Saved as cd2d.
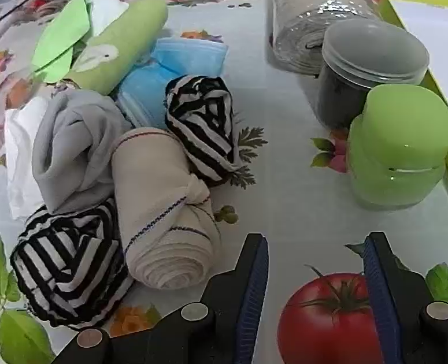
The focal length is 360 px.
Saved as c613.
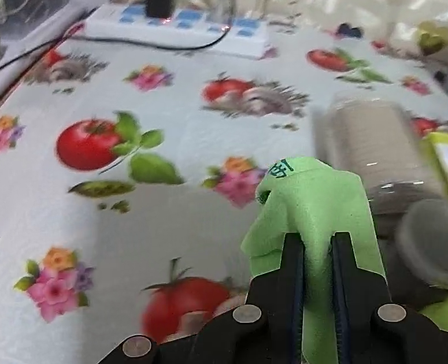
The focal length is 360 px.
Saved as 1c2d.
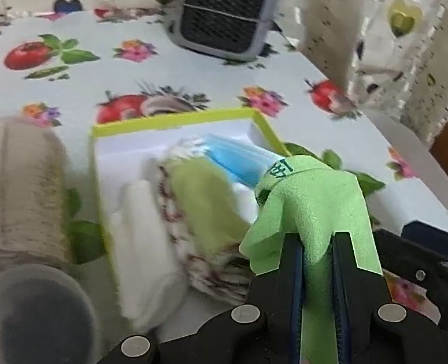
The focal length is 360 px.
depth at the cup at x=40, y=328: 14.7 cm
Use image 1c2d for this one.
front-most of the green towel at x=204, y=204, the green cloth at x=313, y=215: the green cloth
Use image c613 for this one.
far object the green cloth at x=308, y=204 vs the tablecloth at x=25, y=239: the tablecloth
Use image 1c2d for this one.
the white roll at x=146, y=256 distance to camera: 18.4 cm
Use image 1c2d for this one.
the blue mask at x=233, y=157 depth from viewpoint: 27.1 cm
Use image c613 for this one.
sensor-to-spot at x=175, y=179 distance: 29.3 cm
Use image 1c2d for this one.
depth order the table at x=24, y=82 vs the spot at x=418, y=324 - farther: the table at x=24, y=82
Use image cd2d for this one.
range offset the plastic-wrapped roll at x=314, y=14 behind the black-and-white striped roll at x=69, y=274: 6.6 cm
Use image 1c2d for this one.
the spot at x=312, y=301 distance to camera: 10.9 cm
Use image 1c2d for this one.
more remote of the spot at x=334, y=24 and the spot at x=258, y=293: the spot at x=334, y=24
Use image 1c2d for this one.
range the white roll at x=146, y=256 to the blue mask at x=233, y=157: 11.5 cm
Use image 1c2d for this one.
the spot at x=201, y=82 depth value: 39.4 cm
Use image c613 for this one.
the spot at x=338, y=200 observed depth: 12.2 cm
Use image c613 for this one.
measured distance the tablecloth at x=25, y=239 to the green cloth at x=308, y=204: 22.2 cm
